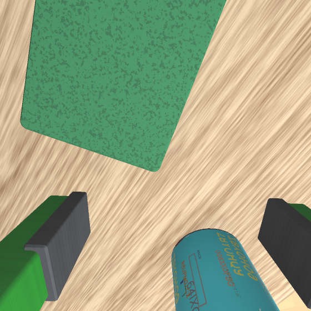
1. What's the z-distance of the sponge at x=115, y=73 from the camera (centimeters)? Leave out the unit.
7.0
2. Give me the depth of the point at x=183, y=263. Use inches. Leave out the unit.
4.2
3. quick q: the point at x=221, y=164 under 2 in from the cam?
No
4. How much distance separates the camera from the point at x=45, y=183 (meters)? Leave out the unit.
0.118
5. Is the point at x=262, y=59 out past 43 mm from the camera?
Yes
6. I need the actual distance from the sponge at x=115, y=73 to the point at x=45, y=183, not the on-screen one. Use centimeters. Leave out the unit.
9.1
